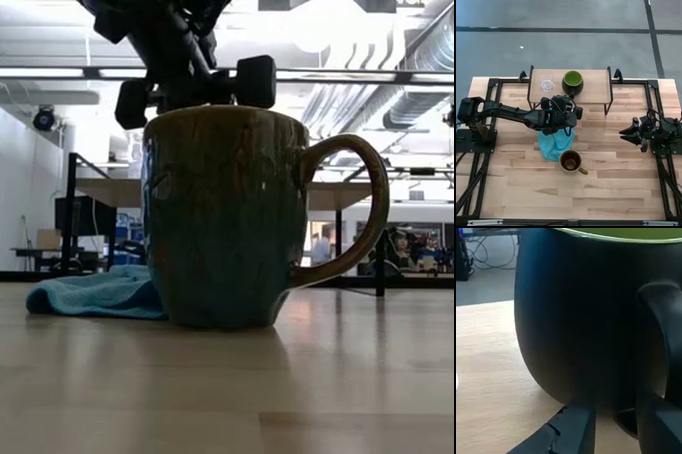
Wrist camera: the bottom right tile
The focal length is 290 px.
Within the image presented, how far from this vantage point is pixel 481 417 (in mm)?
178

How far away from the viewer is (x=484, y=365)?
21.3cm

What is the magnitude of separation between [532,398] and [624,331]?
0.307 feet

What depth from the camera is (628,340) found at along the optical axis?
0.400ft

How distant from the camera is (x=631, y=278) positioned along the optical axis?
111 millimetres

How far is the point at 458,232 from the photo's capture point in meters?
2.12

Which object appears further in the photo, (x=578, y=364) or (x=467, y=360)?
(x=467, y=360)

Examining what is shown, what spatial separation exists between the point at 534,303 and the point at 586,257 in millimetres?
36

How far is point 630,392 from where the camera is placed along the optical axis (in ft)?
0.45

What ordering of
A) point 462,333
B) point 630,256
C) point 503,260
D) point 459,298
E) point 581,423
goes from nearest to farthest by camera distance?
point 581,423 < point 630,256 < point 462,333 < point 459,298 < point 503,260

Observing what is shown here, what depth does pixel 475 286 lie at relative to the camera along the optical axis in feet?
7.35

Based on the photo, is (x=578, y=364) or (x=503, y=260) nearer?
(x=578, y=364)

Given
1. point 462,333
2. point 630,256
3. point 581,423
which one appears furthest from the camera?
point 462,333

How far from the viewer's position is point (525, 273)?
0.14 metres

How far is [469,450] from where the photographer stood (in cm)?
16.0

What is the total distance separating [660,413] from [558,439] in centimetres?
3.1

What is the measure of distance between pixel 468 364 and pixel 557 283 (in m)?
0.12

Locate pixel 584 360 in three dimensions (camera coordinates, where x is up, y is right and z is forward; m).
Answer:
(-0.009, 0.007, 0.132)

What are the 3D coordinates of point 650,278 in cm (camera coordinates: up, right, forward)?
(2.4, 3.2, 11.1)

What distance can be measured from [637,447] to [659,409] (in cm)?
8.8

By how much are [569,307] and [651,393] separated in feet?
0.17

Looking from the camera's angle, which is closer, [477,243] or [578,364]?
[578,364]

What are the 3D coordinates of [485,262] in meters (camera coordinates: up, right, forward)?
(0.669, -0.708, 2.557)
